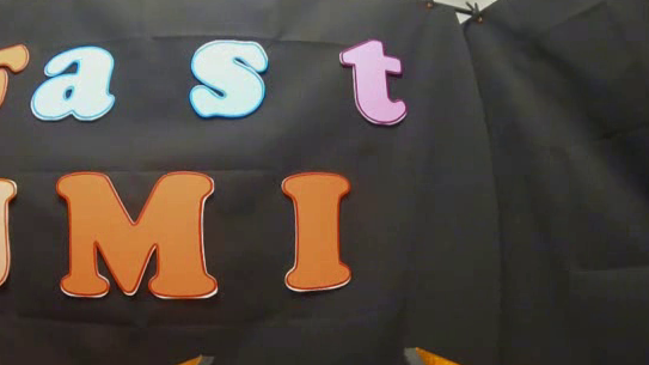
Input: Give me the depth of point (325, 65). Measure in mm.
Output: Approximately 1025 mm.
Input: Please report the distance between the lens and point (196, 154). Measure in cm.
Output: Approximately 86 cm.
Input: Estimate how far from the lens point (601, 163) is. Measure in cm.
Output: Approximately 79 cm.
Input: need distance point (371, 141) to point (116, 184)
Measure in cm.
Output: Approximately 65 cm.
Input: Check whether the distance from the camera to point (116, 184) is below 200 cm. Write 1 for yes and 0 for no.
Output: 1
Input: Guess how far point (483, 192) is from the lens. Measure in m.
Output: Approximately 1.08 m.
